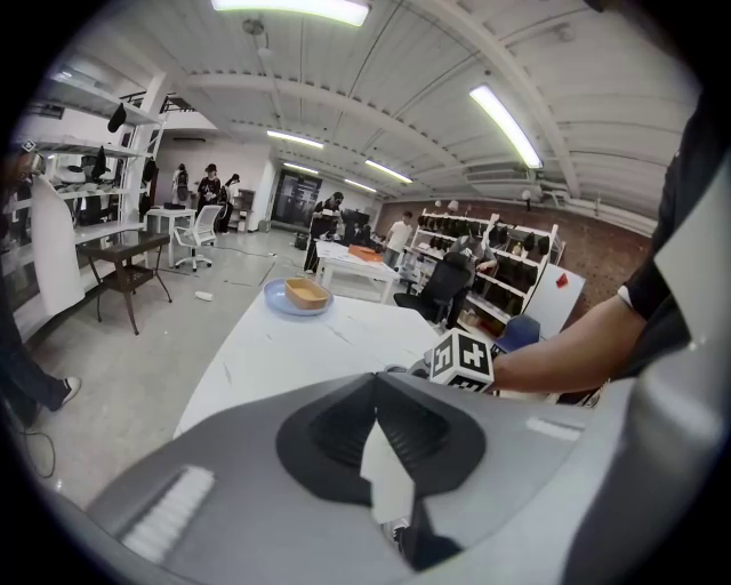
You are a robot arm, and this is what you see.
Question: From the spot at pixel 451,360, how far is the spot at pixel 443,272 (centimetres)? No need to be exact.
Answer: 204cm.

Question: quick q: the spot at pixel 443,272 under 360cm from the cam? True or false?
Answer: True.

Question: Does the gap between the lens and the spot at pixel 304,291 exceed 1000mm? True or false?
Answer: False.

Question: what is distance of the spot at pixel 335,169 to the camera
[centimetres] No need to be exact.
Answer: 478cm.

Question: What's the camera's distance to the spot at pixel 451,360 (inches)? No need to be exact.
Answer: 8in.

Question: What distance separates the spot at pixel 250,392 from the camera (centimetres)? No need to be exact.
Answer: 24cm.

